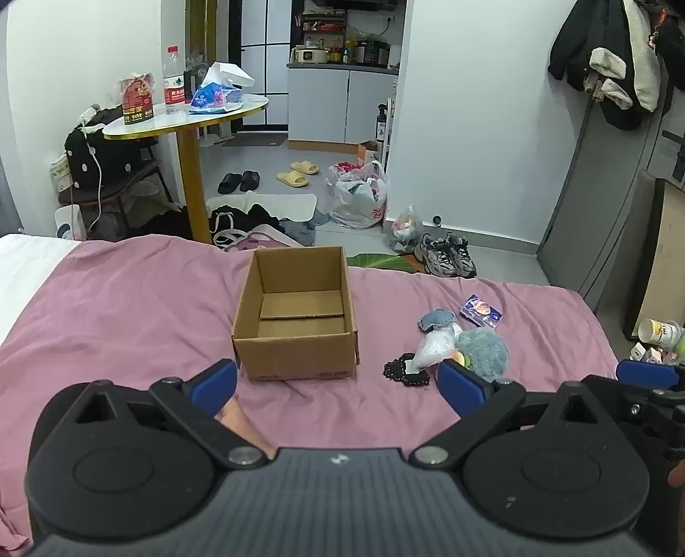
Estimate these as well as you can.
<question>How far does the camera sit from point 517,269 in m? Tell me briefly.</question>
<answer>1.39 m or so.</answer>
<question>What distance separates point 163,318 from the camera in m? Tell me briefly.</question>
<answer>Estimated at 0.48 m.</answer>
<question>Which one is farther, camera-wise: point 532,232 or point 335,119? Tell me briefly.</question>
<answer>Point 335,119, it's more distant.</answer>
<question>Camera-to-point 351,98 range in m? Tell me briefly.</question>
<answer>2.08 m, roughly.</answer>
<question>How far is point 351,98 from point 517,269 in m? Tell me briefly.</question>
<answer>They're about 1.68 m apart.</answer>
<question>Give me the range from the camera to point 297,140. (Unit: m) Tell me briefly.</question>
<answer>Looks like 2.35 m.</answer>
